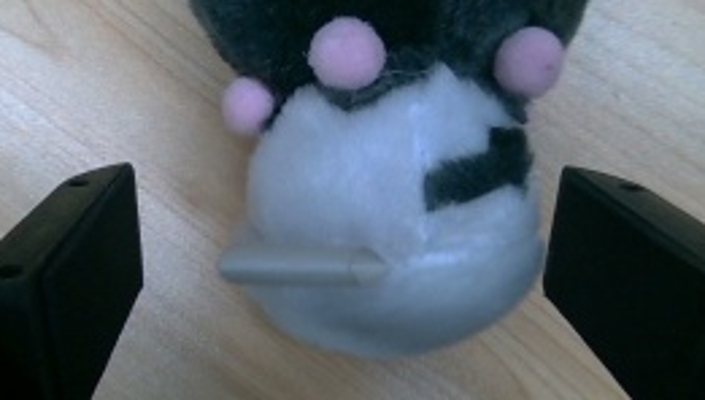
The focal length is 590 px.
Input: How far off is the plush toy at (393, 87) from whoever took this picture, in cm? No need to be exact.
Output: 9 cm
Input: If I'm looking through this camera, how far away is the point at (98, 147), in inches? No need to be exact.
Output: 5 in
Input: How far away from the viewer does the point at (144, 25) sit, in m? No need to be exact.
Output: 0.12 m
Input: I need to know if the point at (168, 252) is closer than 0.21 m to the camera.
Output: yes
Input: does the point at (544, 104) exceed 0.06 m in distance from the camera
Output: yes
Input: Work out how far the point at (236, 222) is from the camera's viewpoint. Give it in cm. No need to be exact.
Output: 13 cm
